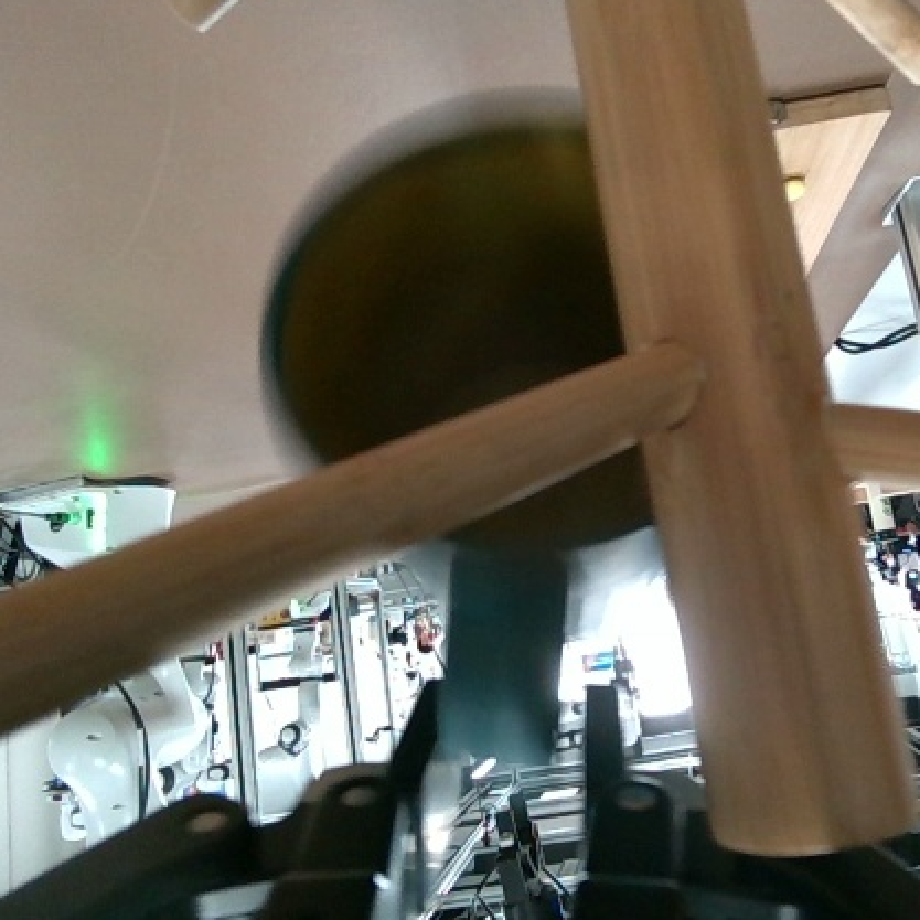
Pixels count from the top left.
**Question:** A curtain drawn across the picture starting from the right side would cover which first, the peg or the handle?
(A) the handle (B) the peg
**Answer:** A

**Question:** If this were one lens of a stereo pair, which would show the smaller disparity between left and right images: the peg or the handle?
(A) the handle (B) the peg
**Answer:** A

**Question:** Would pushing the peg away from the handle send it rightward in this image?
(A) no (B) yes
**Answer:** A

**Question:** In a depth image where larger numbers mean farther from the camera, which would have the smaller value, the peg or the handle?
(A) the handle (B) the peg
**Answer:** B

